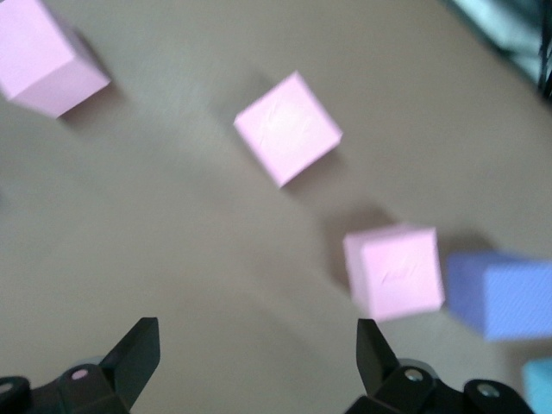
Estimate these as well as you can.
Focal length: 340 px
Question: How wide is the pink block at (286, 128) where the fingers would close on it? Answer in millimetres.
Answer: 63

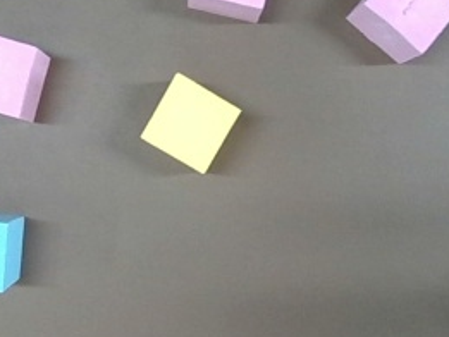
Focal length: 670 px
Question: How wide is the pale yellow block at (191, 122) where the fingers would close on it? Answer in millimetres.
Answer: 59

